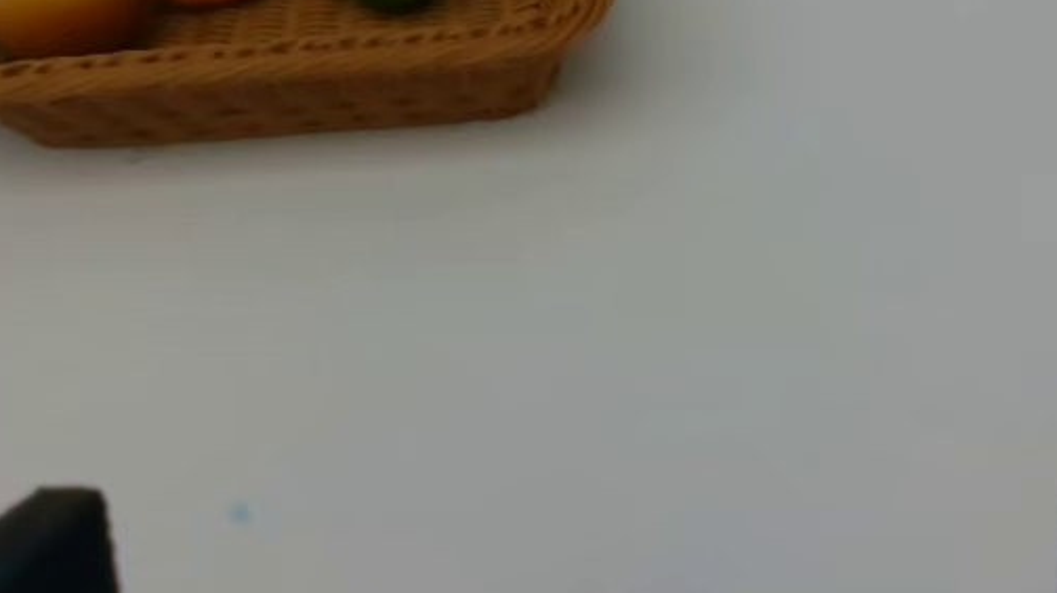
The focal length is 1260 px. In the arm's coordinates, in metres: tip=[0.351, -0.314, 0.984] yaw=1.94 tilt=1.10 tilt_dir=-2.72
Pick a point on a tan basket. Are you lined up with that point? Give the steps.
Tan basket: at (280, 83)
Where the gripper would land, going straight down: below the image
Error right in the image: about -0.129 m
Error up in the image: about 0.305 m
Image right, in the arm's axes = (cos(yaw), sin(yaw)) = (cos(1.94), sin(1.94)) = (-0.361, 0.933)
Image up, in the arm's axes = (-sin(yaw), cos(yaw)) = (-0.933, -0.361)
Move = error right * image right + error up * image up = -0.129 * (-0.361, 0.933) + 0.305 * (-0.933, -0.361) = (-0.238, -0.230) m
Goal = tip + move = (0.351, -0.314) + (-0.238, -0.230) = (0.113, -0.544) m
Distance to move = sqrt((-0.238)^2 + (-0.230)^2) = 0.331 m
Lined up (within 0.02 m)? 0.331 >= 0.02, so no
